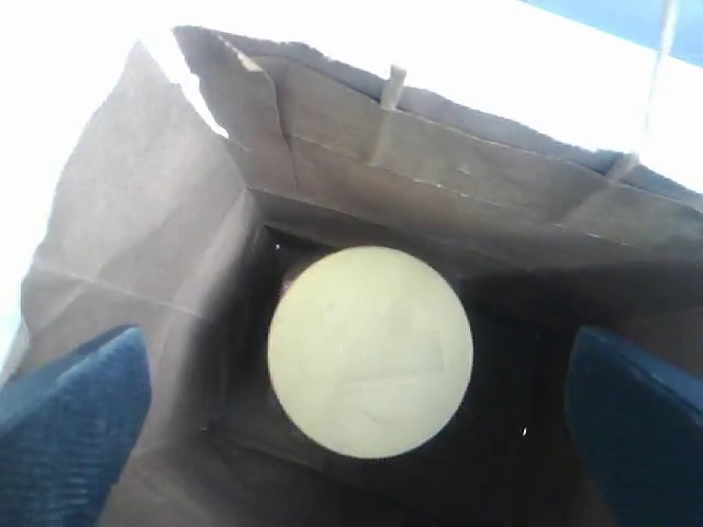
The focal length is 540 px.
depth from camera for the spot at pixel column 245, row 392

approx. 14.3 inches

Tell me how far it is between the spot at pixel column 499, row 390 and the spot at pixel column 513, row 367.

approx. 0.7 inches

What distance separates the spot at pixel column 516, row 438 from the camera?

approx. 14.1 inches

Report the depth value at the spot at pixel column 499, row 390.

approx. 14.4 inches

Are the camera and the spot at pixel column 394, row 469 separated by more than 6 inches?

yes

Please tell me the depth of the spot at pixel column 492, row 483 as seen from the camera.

approx. 14.0 inches

